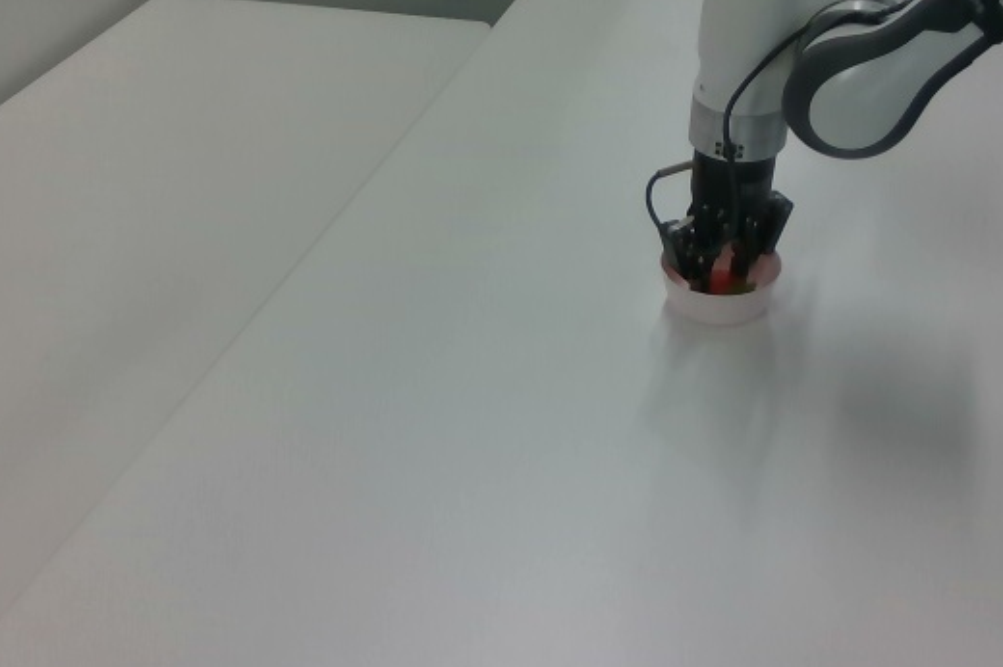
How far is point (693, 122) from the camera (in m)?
1.05
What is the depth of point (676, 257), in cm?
111.0
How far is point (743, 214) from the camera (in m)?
1.11
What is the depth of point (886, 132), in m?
0.90
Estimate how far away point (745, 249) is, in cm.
114.0
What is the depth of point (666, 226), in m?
1.10
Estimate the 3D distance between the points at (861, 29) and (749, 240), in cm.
27.7
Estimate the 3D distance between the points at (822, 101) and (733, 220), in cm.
23.3
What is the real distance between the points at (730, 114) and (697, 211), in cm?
11.5
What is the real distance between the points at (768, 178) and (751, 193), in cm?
2.2
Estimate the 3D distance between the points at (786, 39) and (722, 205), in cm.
16.8
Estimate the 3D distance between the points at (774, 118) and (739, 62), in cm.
6.6
